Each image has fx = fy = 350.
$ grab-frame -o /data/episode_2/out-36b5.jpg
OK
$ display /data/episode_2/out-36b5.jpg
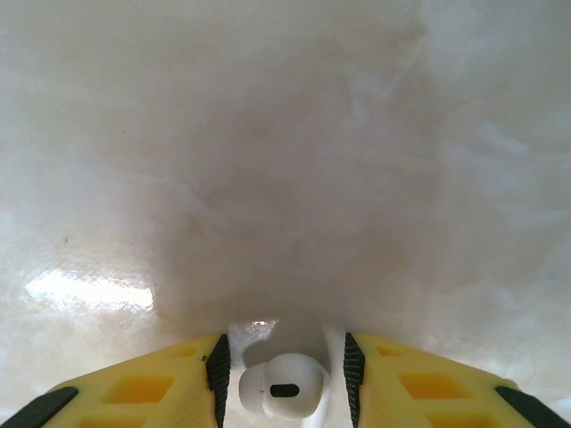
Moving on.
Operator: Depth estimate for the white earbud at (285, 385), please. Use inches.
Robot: 3.3 inches
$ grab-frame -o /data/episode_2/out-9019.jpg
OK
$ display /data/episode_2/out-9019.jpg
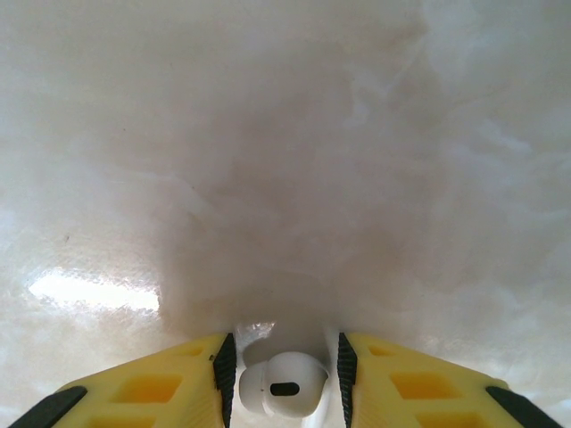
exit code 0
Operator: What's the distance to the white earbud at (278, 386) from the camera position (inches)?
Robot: 3.4 inches
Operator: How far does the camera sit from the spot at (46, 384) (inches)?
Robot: 3.7 inches
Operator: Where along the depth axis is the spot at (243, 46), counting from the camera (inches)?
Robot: 2.8 inches
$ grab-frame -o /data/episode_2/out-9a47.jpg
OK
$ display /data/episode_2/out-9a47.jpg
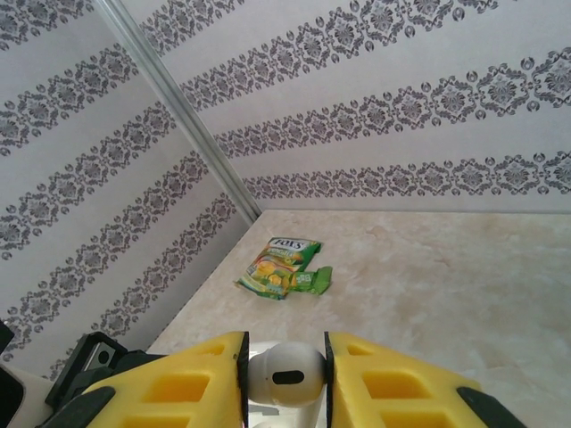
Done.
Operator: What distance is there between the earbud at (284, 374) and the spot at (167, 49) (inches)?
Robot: 31.0 inches
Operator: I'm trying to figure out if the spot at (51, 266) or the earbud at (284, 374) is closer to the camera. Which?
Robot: the earbud at (284, 374)
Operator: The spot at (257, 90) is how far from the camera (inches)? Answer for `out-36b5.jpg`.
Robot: 2.8 inches
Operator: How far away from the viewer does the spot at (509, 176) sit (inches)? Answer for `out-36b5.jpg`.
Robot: 3.1 inches
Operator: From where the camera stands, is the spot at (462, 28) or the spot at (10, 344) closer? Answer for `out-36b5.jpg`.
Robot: the spot at (462, 28)
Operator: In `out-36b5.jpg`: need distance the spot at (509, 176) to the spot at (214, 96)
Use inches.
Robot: 2.7 inches
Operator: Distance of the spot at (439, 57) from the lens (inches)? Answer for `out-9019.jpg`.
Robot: 2.8 inches
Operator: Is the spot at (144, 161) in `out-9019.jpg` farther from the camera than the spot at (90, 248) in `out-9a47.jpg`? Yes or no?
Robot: no
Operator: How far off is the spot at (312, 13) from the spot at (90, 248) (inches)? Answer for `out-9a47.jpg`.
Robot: 23.4 inches
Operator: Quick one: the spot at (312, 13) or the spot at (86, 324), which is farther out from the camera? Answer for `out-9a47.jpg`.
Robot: the spot at (86, 324)
